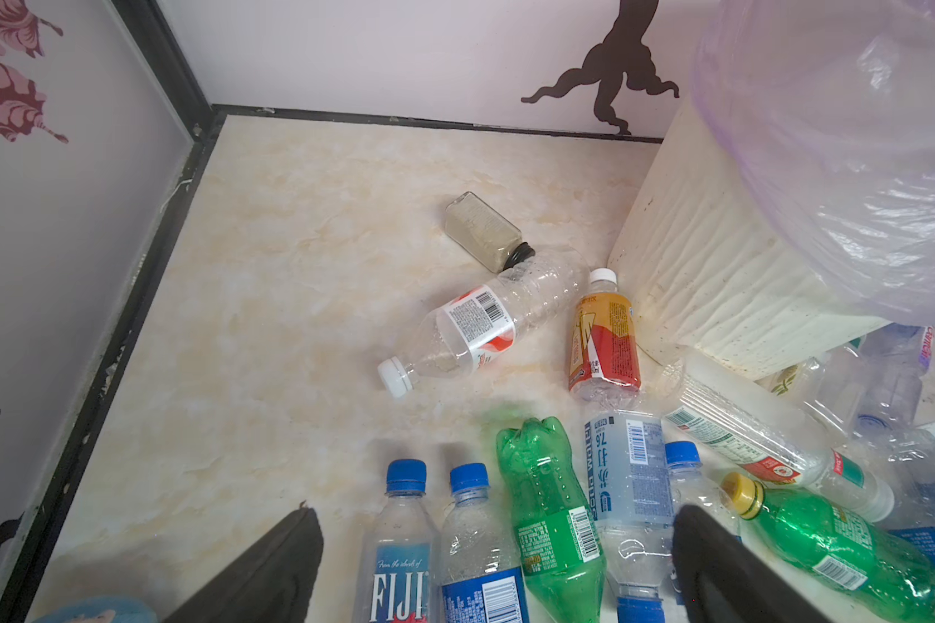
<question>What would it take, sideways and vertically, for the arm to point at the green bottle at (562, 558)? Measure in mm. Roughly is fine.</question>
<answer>right: 48; down: 160</answer>
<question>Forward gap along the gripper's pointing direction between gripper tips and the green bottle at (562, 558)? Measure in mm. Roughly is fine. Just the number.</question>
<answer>96</answer>
